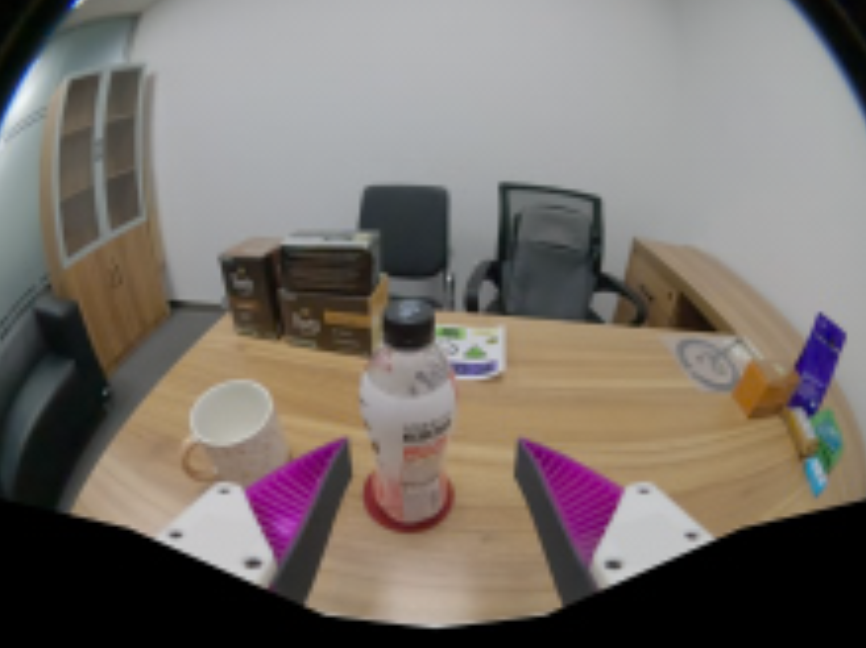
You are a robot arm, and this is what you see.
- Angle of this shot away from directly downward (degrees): 58 deg
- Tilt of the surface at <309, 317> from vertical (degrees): 2 deg
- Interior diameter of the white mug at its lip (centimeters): 8.4 cm
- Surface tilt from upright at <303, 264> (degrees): 1 deg
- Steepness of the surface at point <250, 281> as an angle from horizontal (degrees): 88 deg
